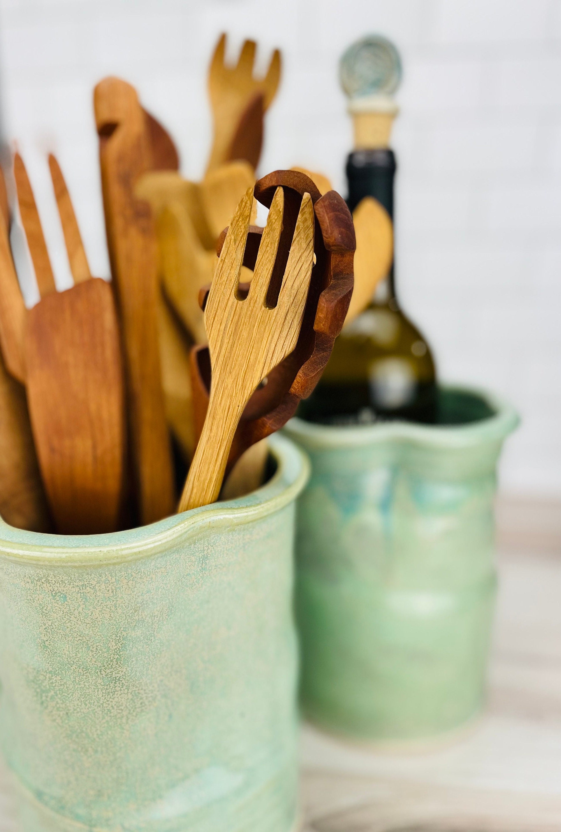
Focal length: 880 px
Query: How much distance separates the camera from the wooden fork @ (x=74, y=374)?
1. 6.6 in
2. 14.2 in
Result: 2
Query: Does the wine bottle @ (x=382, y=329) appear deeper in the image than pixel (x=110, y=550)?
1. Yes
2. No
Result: 1
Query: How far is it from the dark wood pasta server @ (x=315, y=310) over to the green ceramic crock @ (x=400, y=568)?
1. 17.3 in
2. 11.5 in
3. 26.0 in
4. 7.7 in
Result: 4
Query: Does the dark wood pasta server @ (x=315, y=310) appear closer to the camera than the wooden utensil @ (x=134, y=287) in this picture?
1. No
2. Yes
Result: 2
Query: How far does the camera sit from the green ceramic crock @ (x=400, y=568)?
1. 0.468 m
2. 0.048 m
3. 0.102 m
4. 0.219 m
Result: 1
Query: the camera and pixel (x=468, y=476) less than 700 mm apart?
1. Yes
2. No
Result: 1
